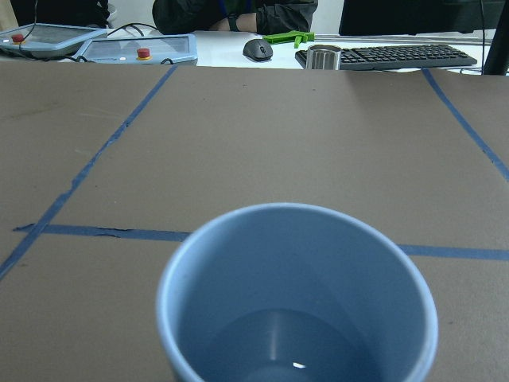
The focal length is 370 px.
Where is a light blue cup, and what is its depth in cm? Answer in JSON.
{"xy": [299, 302], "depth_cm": 15.8}
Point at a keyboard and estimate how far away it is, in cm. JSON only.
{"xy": [382, 53], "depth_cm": 94.9}
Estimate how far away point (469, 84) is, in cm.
54.8
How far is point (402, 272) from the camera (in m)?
0.116
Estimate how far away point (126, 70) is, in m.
0.593
